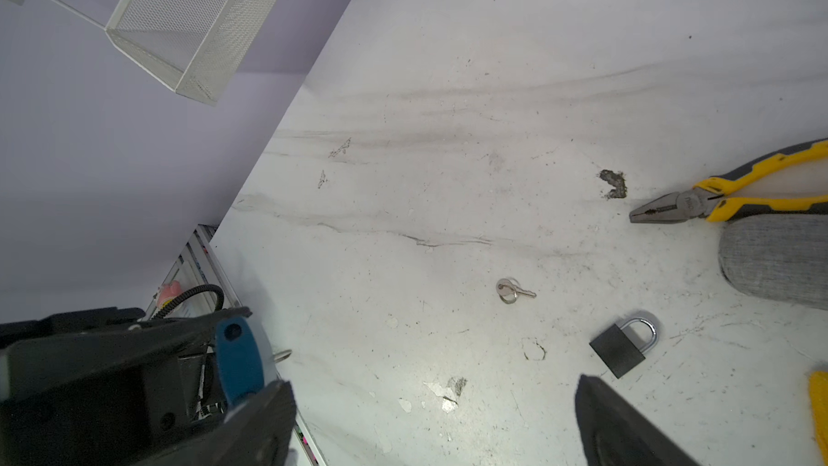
Distance the end effector must still advance to draw level with the black padlock, in inches? Roughly is fine.
5 inches
